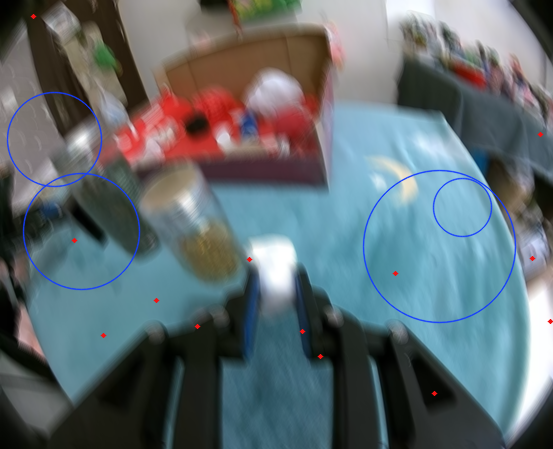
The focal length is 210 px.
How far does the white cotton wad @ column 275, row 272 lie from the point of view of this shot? 112 mm
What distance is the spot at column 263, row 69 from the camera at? 325 mm
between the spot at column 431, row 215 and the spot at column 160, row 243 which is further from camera the spot at column 160, row 243
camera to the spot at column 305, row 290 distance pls 96 mm
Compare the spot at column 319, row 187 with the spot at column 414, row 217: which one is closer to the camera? the spot at column 414, row 217
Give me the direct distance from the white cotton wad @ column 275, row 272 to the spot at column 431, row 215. 147 mm
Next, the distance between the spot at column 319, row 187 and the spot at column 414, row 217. 92 mm
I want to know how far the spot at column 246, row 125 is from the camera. 268 mm
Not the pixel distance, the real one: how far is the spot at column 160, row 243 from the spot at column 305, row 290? 151 mm
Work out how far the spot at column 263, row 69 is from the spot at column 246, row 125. 163 mm
